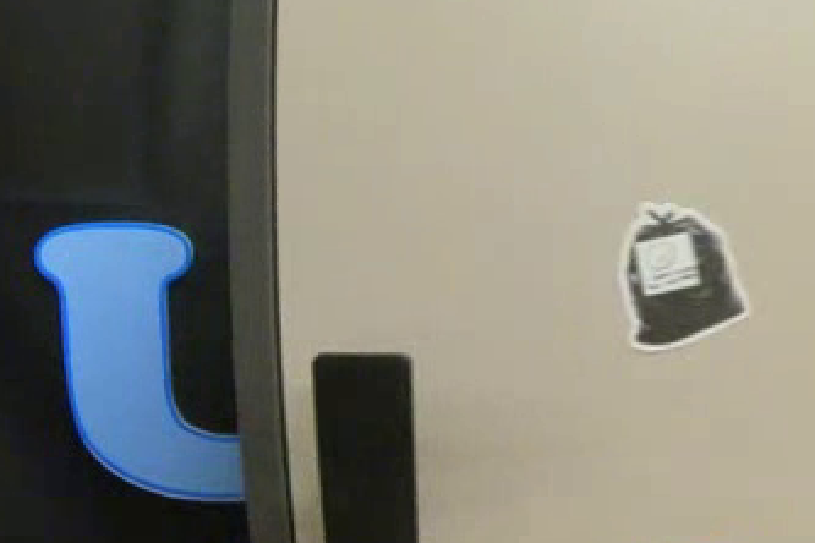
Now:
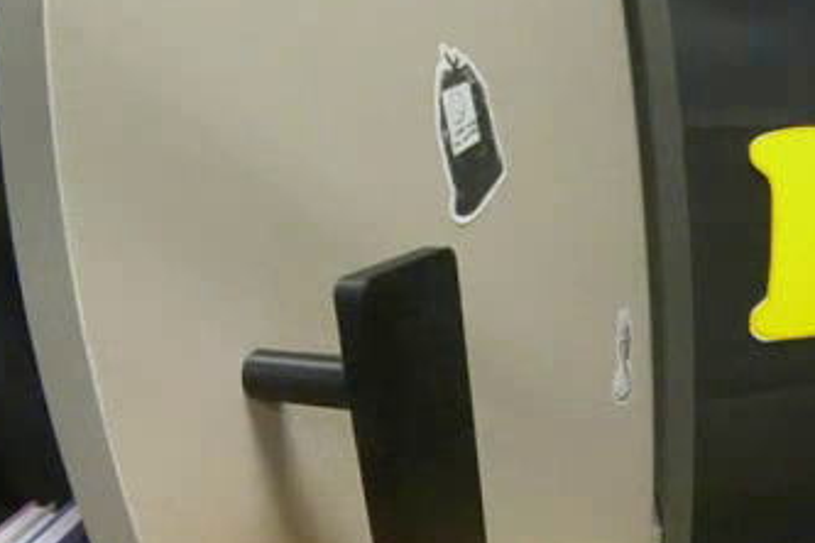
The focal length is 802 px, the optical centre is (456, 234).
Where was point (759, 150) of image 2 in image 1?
out of view
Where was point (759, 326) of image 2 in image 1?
out of view
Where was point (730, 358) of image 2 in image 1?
out of view
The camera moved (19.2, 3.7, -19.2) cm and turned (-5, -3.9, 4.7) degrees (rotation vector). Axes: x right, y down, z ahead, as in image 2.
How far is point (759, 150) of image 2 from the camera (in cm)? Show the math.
Match in image 1: out of view, so can't triangulate
Depth: about 91.7 cm
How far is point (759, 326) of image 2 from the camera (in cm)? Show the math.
Match in image 1: out of view, so can't triangulate
Depth: about 94.4 cm
